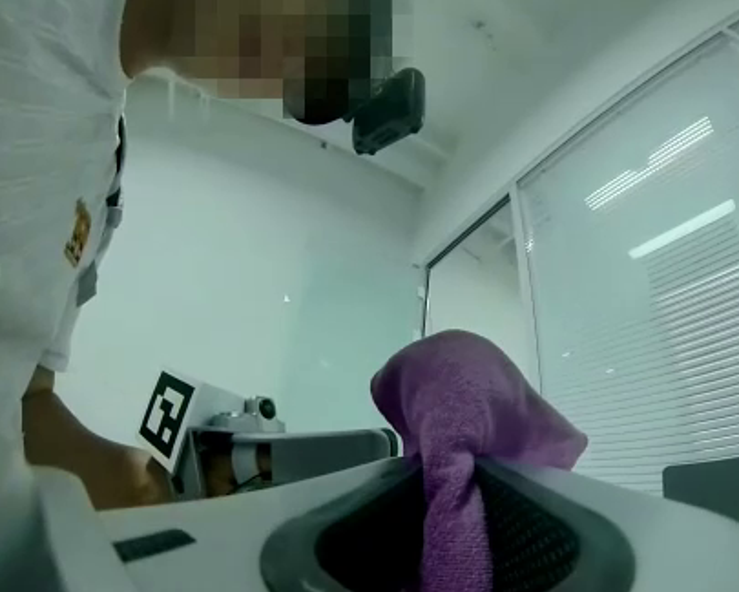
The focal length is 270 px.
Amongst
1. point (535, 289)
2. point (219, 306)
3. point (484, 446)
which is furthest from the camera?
point (219, 306)

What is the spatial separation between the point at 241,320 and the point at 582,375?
1775mm

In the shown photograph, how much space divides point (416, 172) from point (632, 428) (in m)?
2.495

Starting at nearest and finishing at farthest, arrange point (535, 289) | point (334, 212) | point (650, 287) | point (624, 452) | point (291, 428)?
point (624, 452), point (650, 287), point (535, 289), point (291, 428), point (334, 212)

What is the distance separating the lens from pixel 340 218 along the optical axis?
2158 millimetres

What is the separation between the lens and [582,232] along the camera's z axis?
0.801 m

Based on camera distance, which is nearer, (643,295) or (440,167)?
(643,295)

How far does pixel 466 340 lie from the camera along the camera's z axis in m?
0.119

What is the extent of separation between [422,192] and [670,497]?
265.3 cm

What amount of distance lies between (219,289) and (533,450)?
1.943m

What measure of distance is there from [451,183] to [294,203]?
1.200 m

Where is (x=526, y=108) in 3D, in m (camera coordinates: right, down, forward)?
(0.912, -1.227, 1.387)

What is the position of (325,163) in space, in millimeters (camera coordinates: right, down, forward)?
(-414, -1141, 2366)

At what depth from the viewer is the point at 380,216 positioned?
2267mm

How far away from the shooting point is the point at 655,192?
1.797 feet

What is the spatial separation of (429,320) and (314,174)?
1.527 metres

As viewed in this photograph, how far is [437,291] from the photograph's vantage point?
1.970m

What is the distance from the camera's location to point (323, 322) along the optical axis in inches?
70.54

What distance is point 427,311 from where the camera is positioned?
6.389ft

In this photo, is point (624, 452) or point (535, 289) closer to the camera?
point (624, 452)

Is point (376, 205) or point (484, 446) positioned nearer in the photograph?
point (484, 446)

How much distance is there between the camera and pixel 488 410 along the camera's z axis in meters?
0.096

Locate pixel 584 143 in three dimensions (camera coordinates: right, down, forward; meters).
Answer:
(0.898, -0.713, 0.898)
